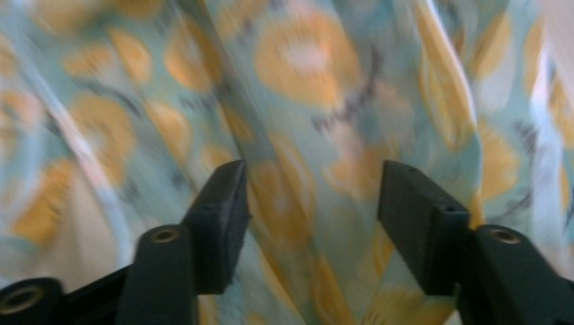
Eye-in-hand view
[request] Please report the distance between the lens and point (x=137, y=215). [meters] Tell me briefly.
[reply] The estimated depth of point (x=137, y=215) from the camera is 0.161 meters.
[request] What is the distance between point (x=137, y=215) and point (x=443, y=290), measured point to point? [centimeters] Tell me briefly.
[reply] A straight line from point (x=137, y=215) to point (x=443, y=290) would be 14.9 centimeters long.
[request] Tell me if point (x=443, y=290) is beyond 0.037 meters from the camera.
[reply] yep
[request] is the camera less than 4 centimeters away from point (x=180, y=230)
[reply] nope
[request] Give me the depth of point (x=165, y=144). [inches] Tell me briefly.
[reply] Measured from the camera, point (x=165, y=144) is 6.7 inches away.
